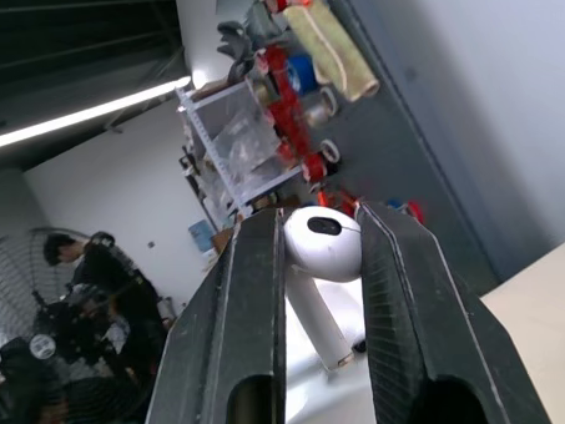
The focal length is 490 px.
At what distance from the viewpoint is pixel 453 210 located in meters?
1.035

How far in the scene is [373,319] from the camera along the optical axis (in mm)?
78

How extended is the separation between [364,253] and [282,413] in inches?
1.42

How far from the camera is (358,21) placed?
1.006 m

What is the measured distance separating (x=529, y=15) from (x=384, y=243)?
0.990 meters

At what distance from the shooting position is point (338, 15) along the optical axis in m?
1.050

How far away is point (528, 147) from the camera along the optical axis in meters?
1.070

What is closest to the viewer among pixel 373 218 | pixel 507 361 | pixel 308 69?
pixel 507 361

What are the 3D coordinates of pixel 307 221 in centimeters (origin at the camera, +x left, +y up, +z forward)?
(-0.5, -0.2, 9.7)

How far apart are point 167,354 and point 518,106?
3.685 ft

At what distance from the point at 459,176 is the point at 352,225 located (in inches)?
38.81

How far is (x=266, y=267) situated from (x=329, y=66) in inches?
40.28

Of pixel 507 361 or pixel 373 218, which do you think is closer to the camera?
pixel 507 361

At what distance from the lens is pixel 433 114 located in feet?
3.322

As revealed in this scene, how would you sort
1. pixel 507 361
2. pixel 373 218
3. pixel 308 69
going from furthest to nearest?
pixel 308 69 → pixel 373 218 → pixel 507 361

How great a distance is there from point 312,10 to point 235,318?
1.075 metres

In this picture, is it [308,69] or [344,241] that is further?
[308,69]

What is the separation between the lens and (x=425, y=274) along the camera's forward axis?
0.070 m

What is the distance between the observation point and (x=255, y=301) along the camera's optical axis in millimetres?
67

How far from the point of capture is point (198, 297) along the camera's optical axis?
2.82 inches

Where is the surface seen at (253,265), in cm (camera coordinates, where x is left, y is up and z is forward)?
(0.4, -0.8, 7.4)

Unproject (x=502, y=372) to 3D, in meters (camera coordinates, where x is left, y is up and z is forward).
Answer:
(-0.027, -0.019, 0.060)
